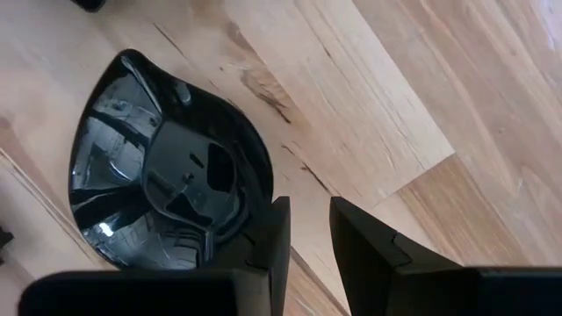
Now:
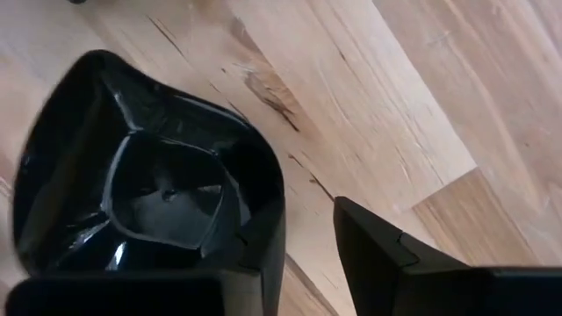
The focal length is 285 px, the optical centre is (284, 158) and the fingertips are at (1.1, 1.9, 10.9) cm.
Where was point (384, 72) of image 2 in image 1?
[366, 67]
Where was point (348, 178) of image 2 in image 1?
[336, 166]
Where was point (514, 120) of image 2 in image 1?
[487, 110]
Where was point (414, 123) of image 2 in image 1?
[396, 113]
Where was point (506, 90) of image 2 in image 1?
[478, 82]
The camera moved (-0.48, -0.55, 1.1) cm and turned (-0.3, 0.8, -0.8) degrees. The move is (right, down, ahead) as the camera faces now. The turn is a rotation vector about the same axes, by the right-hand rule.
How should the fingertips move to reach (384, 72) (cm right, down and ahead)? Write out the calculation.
Match in image 1: (366, 67)
Lens distortion: small
With the camera's turn undone = (366, 67) rotated by (0.3, -0.8, 0.8) degrees = (363, 67)
Shift in x = 363 - 384 = -21 px
Pixels from centre = 363 - 284 = 79 px
Depth = (focal length × move right - pixels from centre × move ahead) / shift = (285 × (-0.48) - 79 × 1.1) / (-21) = (-136.8 - 86.9) / (-21) = -223.7 / (-21) = 10.7 cm
Right of the camera = (x - centre x) × depth / focal length = (384 - 284) × 10.7 / 285 = 3.8 cm
Down from the camera = (y - centre y) × depth / focal length = (72 - 158) × 10.7 / 285 = -3.2 cm
From the fingertips = (right, down, depth) - fingertips = (3.8, -3.2, 10.7) - (1.1, 1.9, 10.9) = (2.7, -5.1, -0.2) cm
Between the fingers? no
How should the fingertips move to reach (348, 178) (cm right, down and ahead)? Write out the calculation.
Match in image 1: (336, 166)
Lens distortion: small
With the camera's turn undone = (336, 166) rotated by (0.3, -0.8, 0.8) degrees = (332, 165)
Shift in x = 332 - 348 = -16 px
Pixels from centre = 332 - 284 = 48 px
Depth = (focal length × move right - pixels from centre × move ahead) / shift = (285 × (-0.48) - 48 × 1.1) / (-16) = (-136.8 - 52.8) / (-16) = -189.6 / (-16) = 11.8 cm
Right of the camera = (x - centre x) × depth / focal length = (348 - 284) × 11.8 / 285 = 2.6 cm
Down from the camera = (y - centre y) × depth / focal length = (178 - 158) × 11.8 / 285 = 0.8 cm
From the fingertips = (right, down, depth) - fingertips = (2.6, 0.8, 11.8) - (1.1, 1.9, 10.9) = (1.5, -1.1, 0.9) cm
Between the fingers? maybe
